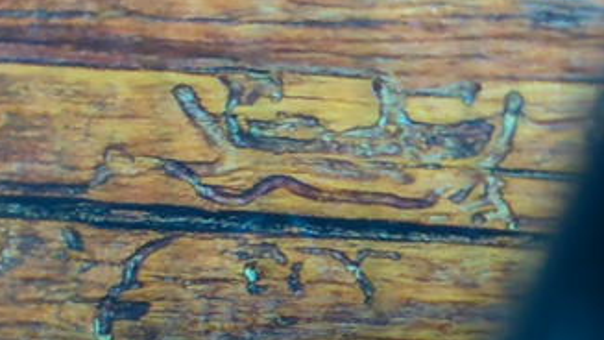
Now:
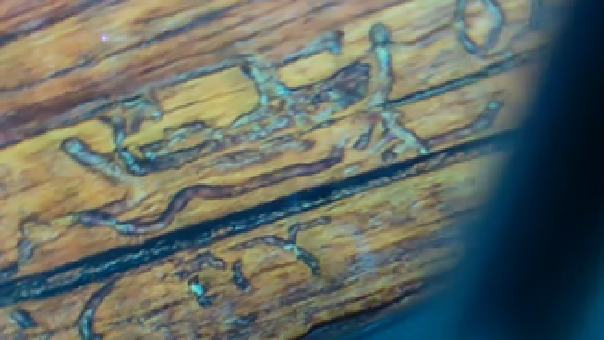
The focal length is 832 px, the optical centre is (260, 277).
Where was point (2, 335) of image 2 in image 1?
[46, 247]
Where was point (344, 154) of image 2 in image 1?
[438, 201]
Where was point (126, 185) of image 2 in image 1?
[221, 151]
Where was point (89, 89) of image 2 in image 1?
[221, 46]
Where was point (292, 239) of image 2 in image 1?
[358, 262]
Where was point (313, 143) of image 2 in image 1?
[412, 179]
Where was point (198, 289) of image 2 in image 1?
[251, 275]
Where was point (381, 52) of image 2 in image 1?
[509, 120]
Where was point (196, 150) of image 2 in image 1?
[301, 144]
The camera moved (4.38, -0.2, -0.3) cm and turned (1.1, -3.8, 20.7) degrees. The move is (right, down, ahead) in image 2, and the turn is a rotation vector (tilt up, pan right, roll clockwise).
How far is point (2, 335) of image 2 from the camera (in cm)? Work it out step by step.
Match in image 1: (46, 247)
Lens distortion: small
With the camera's turn undone = (46, 247) rotated by (-1.1, 3.8, -20.7) degrees = (109, 330)
Disparity in x = 109 − 2 = 107 px
Pixels from centre = 109 − 260 = -151 px
Depth = (focal length × move right − pixels from centre × move ahead) / disparity = (832 × 4.38 − (-151) × (-0.3)) / 107 = (3644.16 − 45.3) / 107 = 3598.86 / 107 = 33.6 cm
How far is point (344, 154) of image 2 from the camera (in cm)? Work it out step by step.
Match in image 1: (438, 201)
Lens distortion: small
With the camera's turn undone = (438, 201) rotated by (-1.1, 3.8, -20.7) degrees = (459, 147)
Disparity in x = 459 − 344 = 115 px
Pixels from centre = 459 − 260 = 199 px
Depth = (focal length × move right − pixels from centre × move ahead) / disparity = (832 × 4.38 − 199 × (-0.3)) / 115 = (3644.16 − (-59.7)) / 115 = 3703.86 / 115 = 32.2 cm
